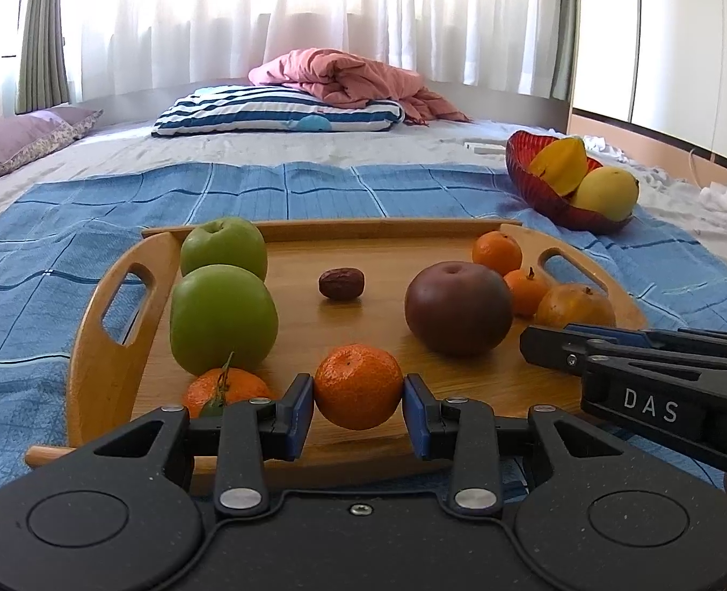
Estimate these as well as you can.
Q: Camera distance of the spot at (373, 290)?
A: The camera is separated from the spot at (373, 290) by 29.2 cm.
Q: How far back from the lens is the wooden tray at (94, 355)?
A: Measured from the camera, the wooden tray at (94, 355) is 17.2 cm away.
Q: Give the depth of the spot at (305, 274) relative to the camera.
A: The camera sees the spot at (305, 274) at a depth of 30.6 cm.
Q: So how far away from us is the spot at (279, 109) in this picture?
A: The distance between the lens and the spot at (279, 109) is 96.3 cm.
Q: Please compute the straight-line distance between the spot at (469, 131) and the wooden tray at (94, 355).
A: The 3D distance between the spot at (469, 131) and the wooden tray at (94, 355) comes to 119.6 cm.
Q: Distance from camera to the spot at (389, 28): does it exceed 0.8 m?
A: Yes
